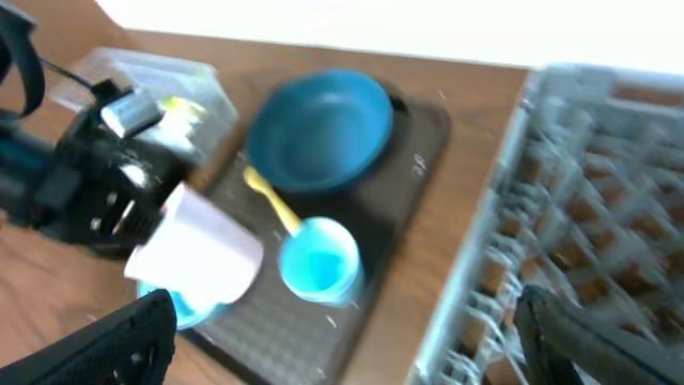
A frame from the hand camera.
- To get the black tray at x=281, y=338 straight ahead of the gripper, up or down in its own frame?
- You'd move down.
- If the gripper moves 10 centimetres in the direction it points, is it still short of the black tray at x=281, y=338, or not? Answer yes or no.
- yes
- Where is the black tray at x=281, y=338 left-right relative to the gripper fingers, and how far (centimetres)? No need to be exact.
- 7 centimetres to the left, roughly.
